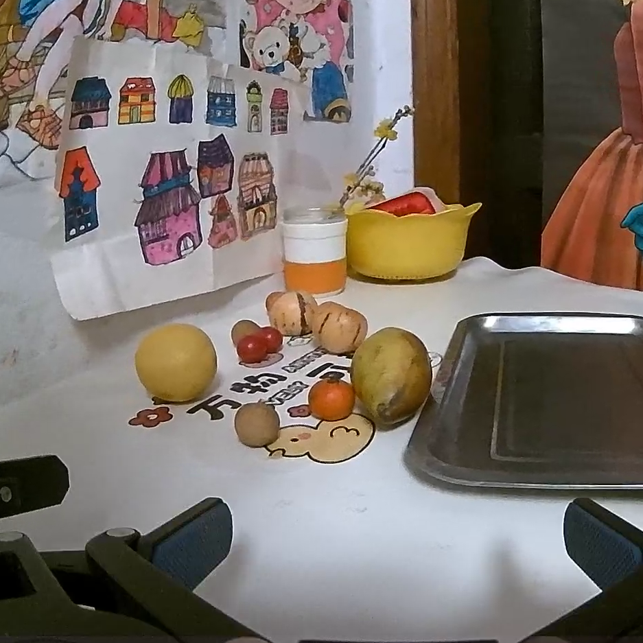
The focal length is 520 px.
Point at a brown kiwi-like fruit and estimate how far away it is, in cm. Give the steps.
Position in the image: (256, 425)
Endpoints: (257, 402), (257, 447)
Size in pixels = 447 - 402 = 45 px
Physical size: about 2.6 cm
Distance = focal length * physical size / size in pixels = 520 * 2.6 / 45 = 30.0 cm
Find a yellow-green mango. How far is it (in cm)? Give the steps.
Position in the image: (392, 375)
Endpoints: (377, 331), (407, 421)
Size in pixels = sqrt((407 - 377)^2 + (421 - 331)^2) = 95 px
Physical size: about 6.0 cm
Distance = focal length * physical size / size in pixels = 520 * 6.0 / 95 = 32.8 cm
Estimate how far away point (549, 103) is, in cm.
85.6
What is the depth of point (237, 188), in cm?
52.9
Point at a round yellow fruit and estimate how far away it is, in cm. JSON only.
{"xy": [176, 363], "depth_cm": 32.7}
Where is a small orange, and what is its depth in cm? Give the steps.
Position in the image: (332, 397)
Endpoints: (314, 383), (348, 417)
Size in pixels = sqrt((348 - 314)^2 + (417 - 383)^2) = 48 px
Physical size: about 3.0 cm
Distance = focal length * physical size / size in pixels = 520 * 3.0 / 48 = 32.5 cm
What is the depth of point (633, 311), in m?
0.58
